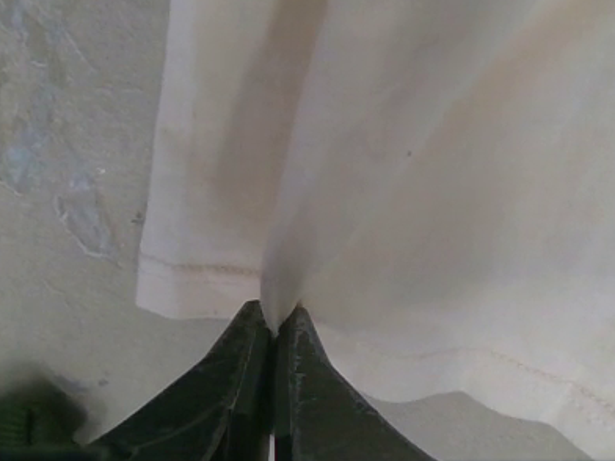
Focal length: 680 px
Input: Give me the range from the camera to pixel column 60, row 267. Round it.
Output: 19 cm
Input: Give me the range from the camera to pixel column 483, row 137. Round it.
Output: 15 cm
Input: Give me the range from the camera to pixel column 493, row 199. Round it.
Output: 16 cm
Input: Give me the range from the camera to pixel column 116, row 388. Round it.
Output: 21 cm
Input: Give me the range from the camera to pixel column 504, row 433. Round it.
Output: 20 cm
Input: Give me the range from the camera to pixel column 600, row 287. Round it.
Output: 17 cm
